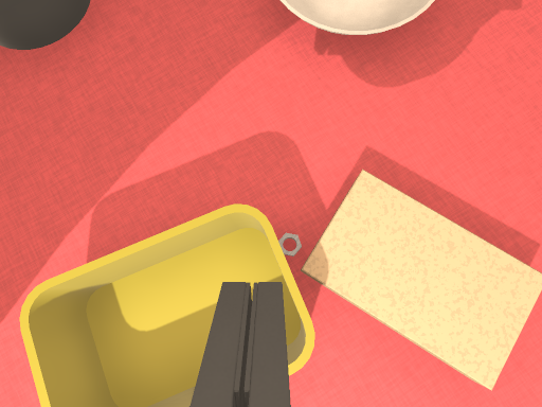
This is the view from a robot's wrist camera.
### What's the range from the camera to point <69, 84>? In mm, please. Digits only.
337

### What's the range from the camera to the nut located at <293, 237>? In mm, please. Digits only.
295

### What's the range from the camera to the bin located at <152, 313>? In mm, please. Digits only.
293

### What's the range from the camera to the box located at <426, 278>? In mm, please. Digits only.
267

### What's the range from the camera to point <51, 10>? In mm, please. Digits only.
318

### What's the range from the camera to point <449, 386>? In mm, please. Digits only.
279

### Checking: how far is point <502, 376> from my camera right now? In mm, please. Digits only.
279

